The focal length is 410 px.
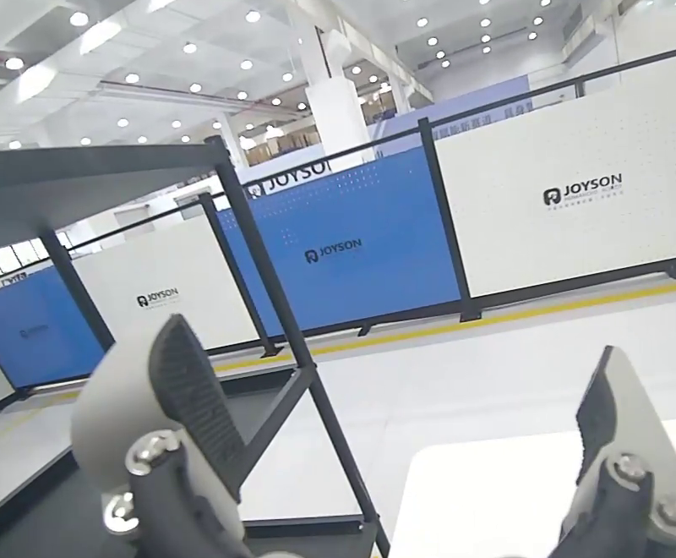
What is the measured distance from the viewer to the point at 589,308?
202.3 centimetres

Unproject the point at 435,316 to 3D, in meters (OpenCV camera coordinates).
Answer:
(0.643, 0.243, 2.602)

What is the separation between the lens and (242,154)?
5528 mm

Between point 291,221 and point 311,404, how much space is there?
1130mm

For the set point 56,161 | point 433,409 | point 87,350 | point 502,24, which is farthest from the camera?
point 502,24

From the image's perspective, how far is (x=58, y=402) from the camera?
3.581 m

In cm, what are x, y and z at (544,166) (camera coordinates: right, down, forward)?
(106.2, -59.1, 202.9)

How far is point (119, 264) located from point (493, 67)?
4.992 m

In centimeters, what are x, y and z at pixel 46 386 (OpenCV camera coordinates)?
(-274.9, 101.3, 398.9)

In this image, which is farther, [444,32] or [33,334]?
[444,32]

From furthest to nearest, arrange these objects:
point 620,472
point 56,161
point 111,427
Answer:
1. point 56,161
2. point 111,427
3. point 620,472

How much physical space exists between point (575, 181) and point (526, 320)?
776mm

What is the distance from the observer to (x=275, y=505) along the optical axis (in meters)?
1.423

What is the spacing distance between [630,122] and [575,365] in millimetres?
1231

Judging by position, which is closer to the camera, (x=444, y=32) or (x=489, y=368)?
(x=489, y=368)

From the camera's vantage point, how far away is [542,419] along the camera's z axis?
1341 mm

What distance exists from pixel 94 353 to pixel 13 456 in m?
0.972

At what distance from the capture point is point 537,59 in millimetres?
5135

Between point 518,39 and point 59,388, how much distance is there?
6.483 meters

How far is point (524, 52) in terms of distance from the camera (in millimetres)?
5168

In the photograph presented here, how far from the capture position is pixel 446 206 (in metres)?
2.256

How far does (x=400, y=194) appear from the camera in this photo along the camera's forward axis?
90.94 inches

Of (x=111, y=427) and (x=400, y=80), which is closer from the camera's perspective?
(x=111, y=427)
